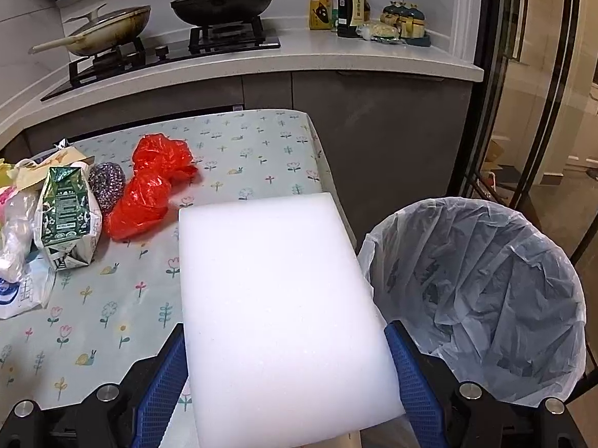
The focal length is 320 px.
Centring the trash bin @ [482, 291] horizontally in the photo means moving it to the left.
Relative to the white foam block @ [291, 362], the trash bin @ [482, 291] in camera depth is farther.
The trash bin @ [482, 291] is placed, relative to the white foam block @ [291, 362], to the right in this shot.
